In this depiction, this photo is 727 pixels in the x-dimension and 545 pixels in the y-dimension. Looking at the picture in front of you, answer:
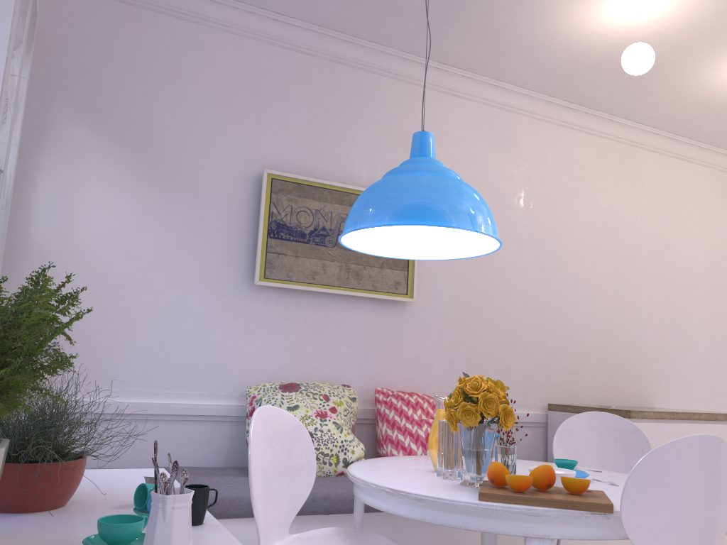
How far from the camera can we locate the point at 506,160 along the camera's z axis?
4214 mm

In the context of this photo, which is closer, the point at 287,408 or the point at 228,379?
the point at 287,408

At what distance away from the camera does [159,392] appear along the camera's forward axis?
10.0 feet

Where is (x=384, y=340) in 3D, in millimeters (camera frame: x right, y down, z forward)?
(121, 392, 3639)

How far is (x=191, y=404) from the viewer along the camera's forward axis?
3.11 metres

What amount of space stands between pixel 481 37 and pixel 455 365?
76.6 inches

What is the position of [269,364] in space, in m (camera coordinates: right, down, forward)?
(-0.50, 0.49, 3.32)

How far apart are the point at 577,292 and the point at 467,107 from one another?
1.47 meters

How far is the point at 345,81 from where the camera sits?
3.75m

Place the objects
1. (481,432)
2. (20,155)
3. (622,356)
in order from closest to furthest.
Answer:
1. (481,432)
2. (20,155)
3. (622,356)

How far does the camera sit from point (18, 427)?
1.37 metres

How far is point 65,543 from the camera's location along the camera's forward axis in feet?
3.76

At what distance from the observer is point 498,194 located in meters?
4.14

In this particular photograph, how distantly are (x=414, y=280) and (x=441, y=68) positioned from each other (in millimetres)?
1388

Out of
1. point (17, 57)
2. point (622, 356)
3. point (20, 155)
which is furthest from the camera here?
point (622, 356)

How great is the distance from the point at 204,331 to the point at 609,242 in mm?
2950

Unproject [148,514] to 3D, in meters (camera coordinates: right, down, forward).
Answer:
(-0.45, 0.51, 1.32)

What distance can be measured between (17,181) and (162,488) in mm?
2451

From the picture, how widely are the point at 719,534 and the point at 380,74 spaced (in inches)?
119

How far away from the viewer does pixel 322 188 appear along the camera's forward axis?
11.5 feet

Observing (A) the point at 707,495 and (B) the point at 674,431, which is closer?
(A) the point at 707,495

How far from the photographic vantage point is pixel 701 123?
468cm
